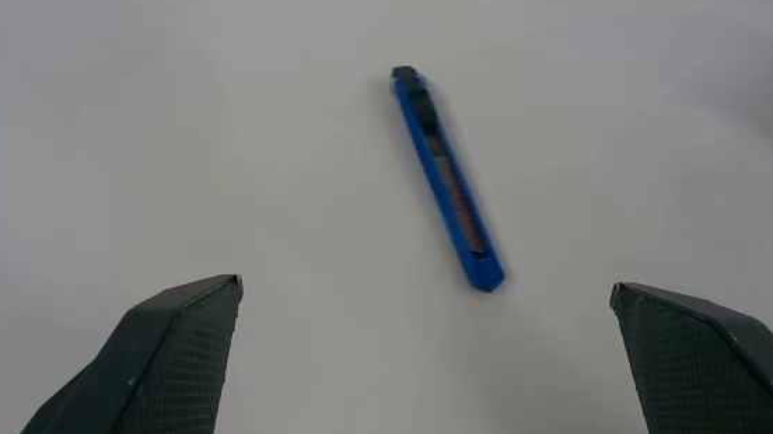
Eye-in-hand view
What's the minimum gripper opening that fits around the slim dark blue pen-like cutter? (Unit: cm) Format: JSON
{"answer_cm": 1.3}
What's the distance to the slim dark blue pen-like cutter from the camera position? (Unit: cm) Format: JSON
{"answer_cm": 18.6}
